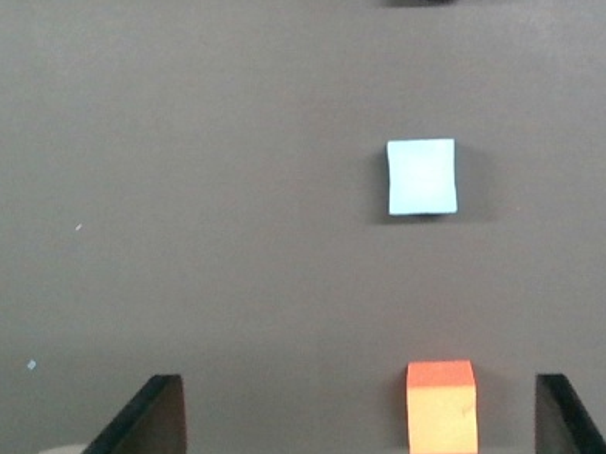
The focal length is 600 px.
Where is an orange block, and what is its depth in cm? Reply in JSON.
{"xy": [442, 406], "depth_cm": 53.4}
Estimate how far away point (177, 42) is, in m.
0.574
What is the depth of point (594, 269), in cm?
57.0
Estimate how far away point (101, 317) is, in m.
0.596
